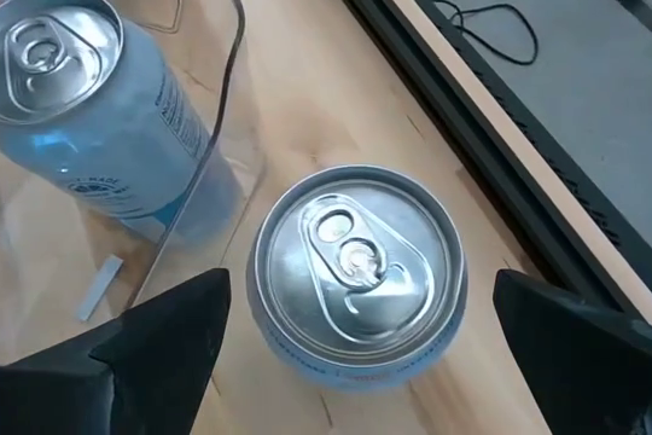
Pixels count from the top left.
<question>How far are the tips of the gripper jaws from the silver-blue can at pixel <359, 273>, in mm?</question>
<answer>Approximately 12mm.</answer>
